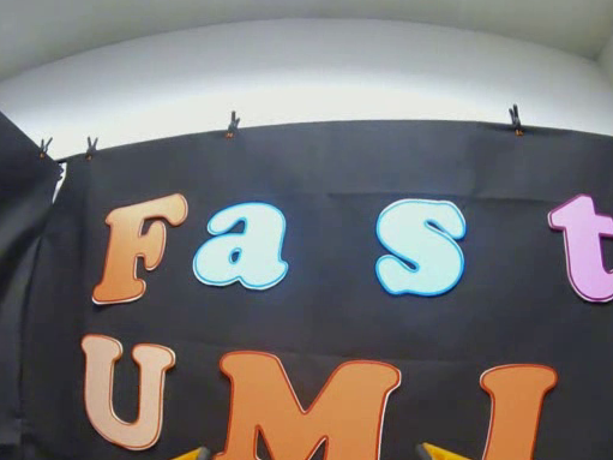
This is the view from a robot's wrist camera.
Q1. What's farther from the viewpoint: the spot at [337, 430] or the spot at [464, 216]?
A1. The spot at [464, 216]

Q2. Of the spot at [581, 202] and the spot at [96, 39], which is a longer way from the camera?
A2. The spot at [96, 39]

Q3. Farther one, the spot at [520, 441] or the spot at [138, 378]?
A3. The spot at [138, 378]

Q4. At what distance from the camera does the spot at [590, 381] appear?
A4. 20.6in

